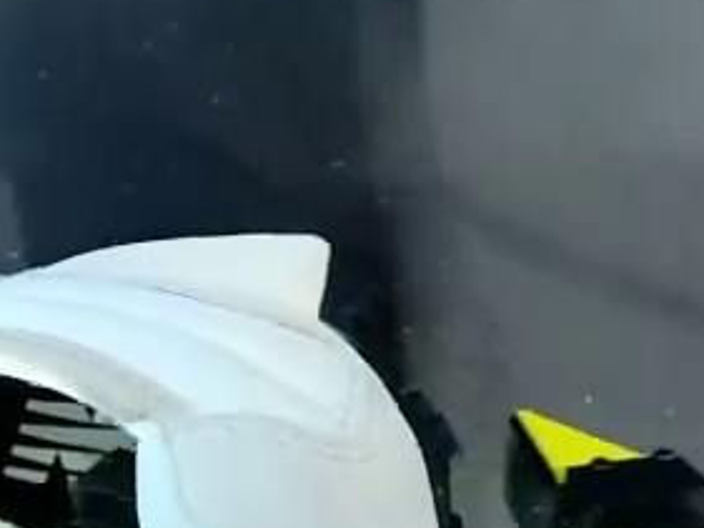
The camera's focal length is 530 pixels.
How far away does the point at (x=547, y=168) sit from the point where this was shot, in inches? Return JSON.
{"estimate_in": 6.1}
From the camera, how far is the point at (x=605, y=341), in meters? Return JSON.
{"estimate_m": 0.156}
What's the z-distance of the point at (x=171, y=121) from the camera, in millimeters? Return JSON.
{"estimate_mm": 149}
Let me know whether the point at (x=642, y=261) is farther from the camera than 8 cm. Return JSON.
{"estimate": true}
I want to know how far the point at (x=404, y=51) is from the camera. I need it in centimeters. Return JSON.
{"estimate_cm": 15.2}
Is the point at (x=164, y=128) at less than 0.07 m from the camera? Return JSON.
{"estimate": false}
